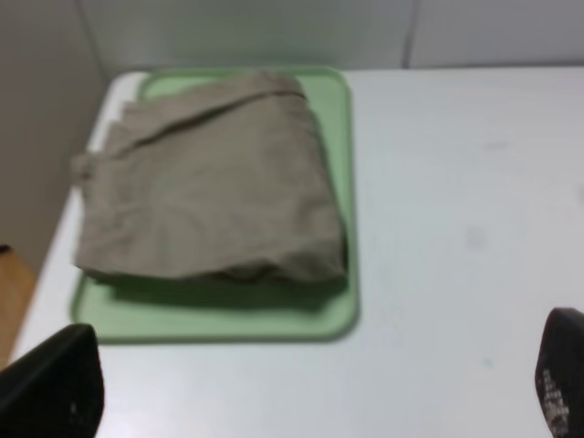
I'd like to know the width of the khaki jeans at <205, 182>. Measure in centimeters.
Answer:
Probably around 25.8 centimeters.
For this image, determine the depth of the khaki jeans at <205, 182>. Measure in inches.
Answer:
Close to 22.1 inches.
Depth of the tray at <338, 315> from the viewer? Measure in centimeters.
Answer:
The depth is 50.2 centimeters.
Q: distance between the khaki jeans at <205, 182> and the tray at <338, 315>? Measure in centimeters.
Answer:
Roughly 18.7 centimeters.
